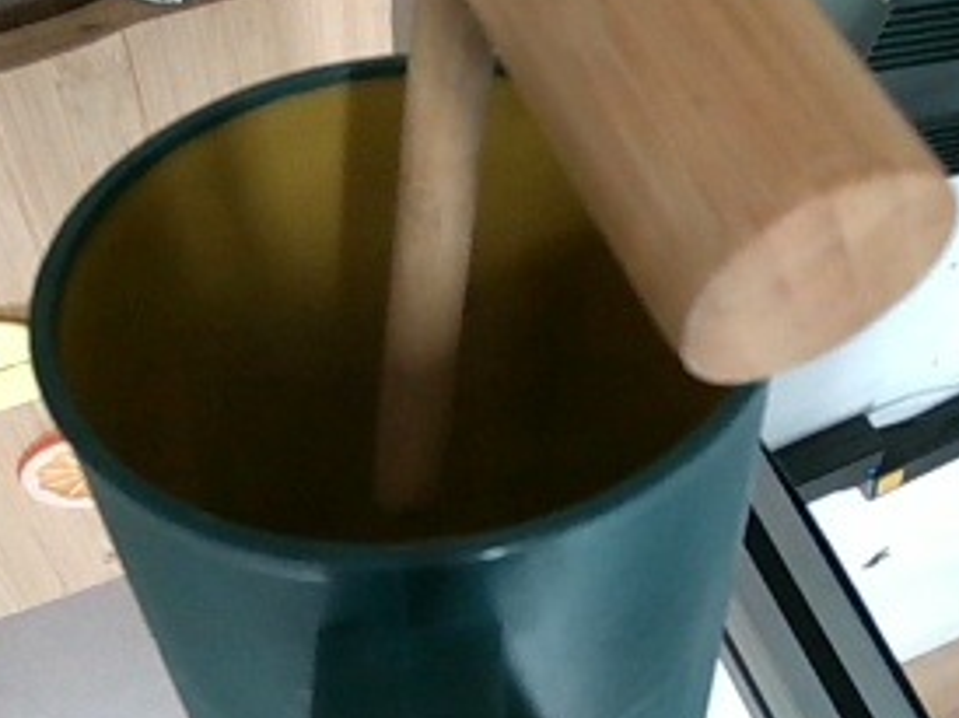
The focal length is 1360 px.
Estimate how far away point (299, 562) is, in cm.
13.1
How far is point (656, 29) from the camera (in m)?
0.10
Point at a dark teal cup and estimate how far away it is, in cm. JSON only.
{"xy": [467, 656], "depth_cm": 13.3}
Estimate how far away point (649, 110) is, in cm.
10.2
